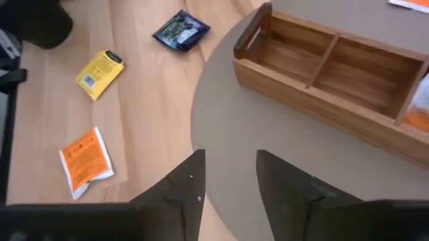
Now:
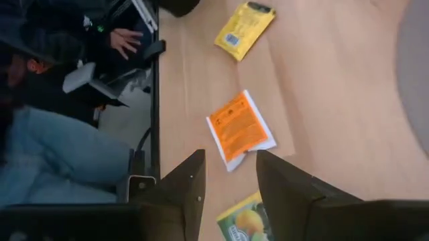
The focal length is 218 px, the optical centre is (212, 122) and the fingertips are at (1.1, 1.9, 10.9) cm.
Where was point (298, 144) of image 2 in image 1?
[130, 173]
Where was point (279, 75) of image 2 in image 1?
[123, 116]
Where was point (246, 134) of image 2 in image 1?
[91, 165]
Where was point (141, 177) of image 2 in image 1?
out of view
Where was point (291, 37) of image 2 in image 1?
[134, 86]
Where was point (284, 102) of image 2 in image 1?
[124, 138]
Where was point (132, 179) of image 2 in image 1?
out of view
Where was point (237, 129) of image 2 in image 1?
[85, 161]
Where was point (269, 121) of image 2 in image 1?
[111, 154]
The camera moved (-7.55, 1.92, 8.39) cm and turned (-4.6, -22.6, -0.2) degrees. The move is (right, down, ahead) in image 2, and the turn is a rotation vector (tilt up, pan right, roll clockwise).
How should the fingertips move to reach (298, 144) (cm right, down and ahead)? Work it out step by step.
Same point in image 1: (130, 173)
Lens distortion: small
Corrected for the turn = (130, 173) rotated by (4.6, 22.6, 0.2) degrees = (220, 152)
Shift in x = 220 − 298 = -78 px
Pixels from centre = 220 − 212 = 8 px
Depth = (focal length × move right − pixels from centre × move ahead) ÷ shift = (218 × (-7.55) − 8 × 8.39) ÷ (-78) = (-1645.9 − 67.12) ÷ (-78) = -1713.02 ÷ (-78) = 22.0 cm
Right of the camera = (x − centre x) × depth ÷ focal length = (298 − 212) × 22.0 ÷ 218 = 8.7 cm
Down from the camera = (y − centre y) × depth ÷ focal length = (144 − 122) × 22.0 ÷ 218 = 2.2 cm
Offset = (right, down, depth) − fingertips = (8.7, 2.2, 22.0) − (1.1, 1.9, 10.9) = (7.6, 0.3, 11.1) cm
Would closing now pinch that exact spot? no
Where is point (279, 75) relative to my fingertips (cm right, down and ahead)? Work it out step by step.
Same point in image 1: (123, 116)
Lens distortion: small
Corrected for the turn = (123, 116) rotated by (4.6, 22.6, 0.2) degrees = (213, 99)
Shift in x = 213 − 279 = -66 px
Pixels from centre = 213 − 212 = 1 px
Depth = (focal length × move right − pixels from centre × move ahead) ÷ shift = (218 × (-7.55) − 1 × 8.39) ÷ (-66) = (-1645.9 − 8.39) ÷ (-66) = -1654.29 ÷ (-66) = 25.1 cm
Right of the camera = (x − centre x) × depth ÷ focal length = (279 − 212) × 25.1 ÷ 218 = 7.7 cm
Down from the camera = (y − centre y) × depth ÷ focal length = (75 − 122) × 25.1 ÷ 218 = -5.4 cm
Offset = (right, down, depth) − fingertips = (7.7, -5.4, 25.1) − (1.1, 1.9, 10.9) = (6.6, -7.3, 14.2) cm
Would closing now pinch that exact spot? no
